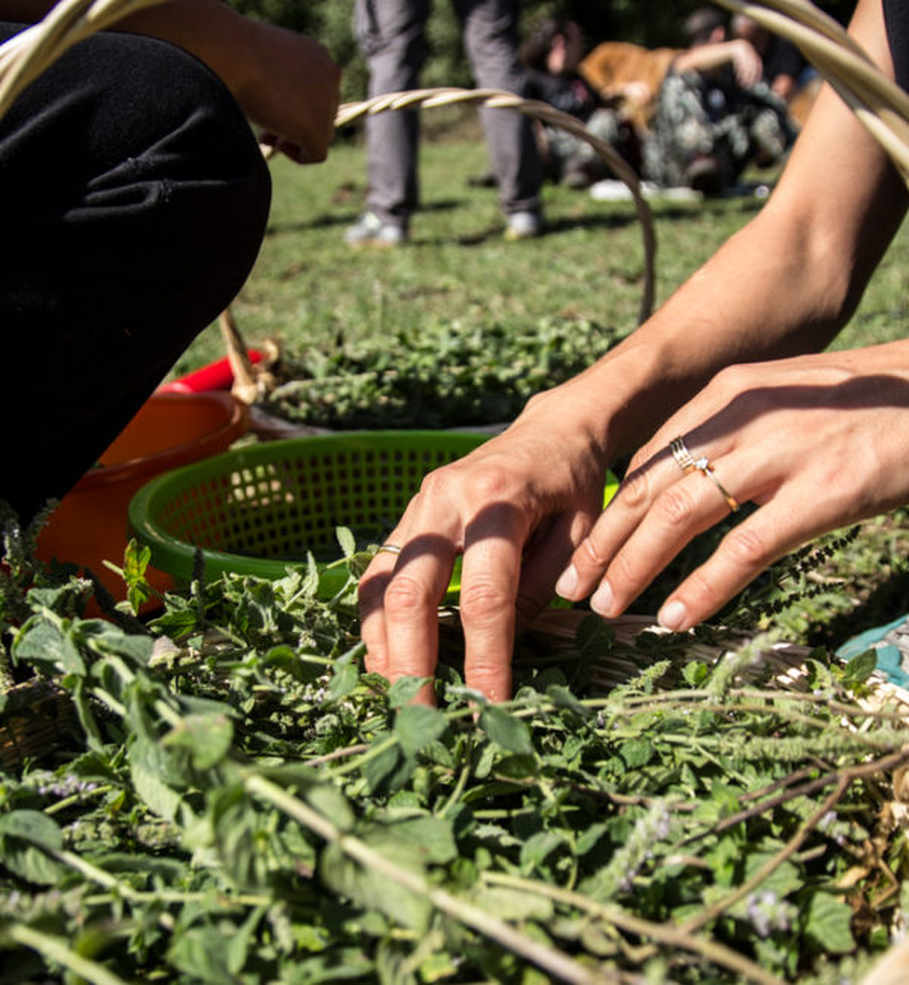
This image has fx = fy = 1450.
Question: How long does the green plastic colander at x=288, y=503 measure from end to end? Answer in a sentence.
Answer: I'd guess 35.5 centimetres.

